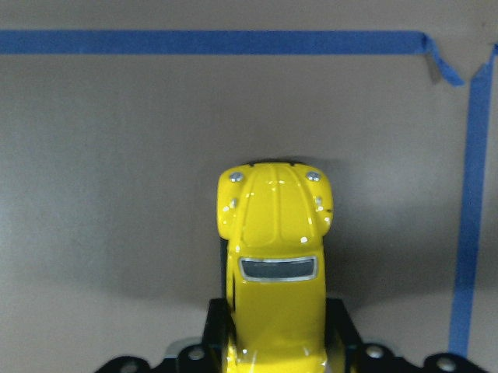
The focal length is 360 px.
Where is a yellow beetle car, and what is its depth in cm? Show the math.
Pixel: (274, 249)
Edges: (226, 267), (324, 267)
Apparent size = 324 - 226 = 98 px
Physical size ≈ 3.9 cm
Distance from the camera = focal length · physical size / apparent size = 360 · 3.9 / 98 = 14.3 cm
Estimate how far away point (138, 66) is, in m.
0.162
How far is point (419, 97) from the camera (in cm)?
16.6
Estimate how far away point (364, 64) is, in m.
0.164
